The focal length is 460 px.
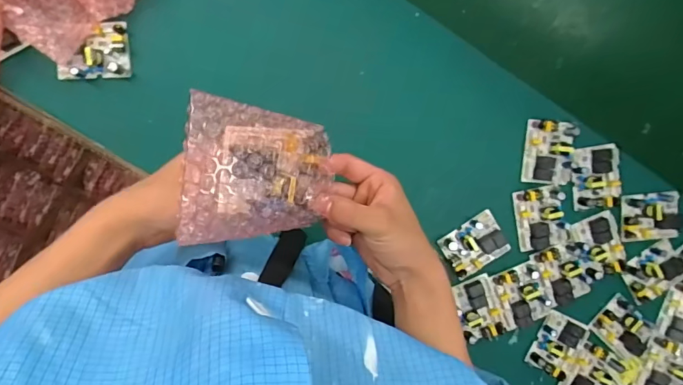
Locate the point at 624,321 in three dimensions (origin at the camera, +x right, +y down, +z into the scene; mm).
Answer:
(398, 182, 647)

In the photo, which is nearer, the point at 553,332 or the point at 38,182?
the point at 553,332

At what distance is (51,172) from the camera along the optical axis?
826 mm

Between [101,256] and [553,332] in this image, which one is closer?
[101,256]

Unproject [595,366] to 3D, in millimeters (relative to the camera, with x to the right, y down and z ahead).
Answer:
(358, 244, 648)

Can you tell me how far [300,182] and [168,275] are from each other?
11.2cm

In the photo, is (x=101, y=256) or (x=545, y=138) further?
(x=545, y=138)

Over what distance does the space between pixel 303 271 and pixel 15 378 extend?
0.252 m

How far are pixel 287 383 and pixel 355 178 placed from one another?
209 millimetres

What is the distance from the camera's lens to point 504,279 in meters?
0.609

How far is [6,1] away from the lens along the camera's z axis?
497mm

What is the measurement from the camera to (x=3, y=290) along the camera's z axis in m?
0.308

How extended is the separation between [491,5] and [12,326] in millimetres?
615

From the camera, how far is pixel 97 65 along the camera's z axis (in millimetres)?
532

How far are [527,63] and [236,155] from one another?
48.2 cm

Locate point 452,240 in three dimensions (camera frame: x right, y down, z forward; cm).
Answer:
(14.4, 6.2, 59.6)

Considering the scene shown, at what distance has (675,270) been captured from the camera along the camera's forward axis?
0.648 m

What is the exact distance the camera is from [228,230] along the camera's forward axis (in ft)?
1.040

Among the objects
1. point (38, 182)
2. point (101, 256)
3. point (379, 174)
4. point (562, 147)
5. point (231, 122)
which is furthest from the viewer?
point (38, 182)

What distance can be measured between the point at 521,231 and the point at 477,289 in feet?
0.319

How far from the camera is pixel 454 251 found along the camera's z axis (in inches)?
23.60

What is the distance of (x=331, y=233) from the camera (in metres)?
0.405

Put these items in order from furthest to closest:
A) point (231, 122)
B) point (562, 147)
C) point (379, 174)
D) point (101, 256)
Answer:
point (562, 147), point (379, 174), point (101, 256), point (231, 122)
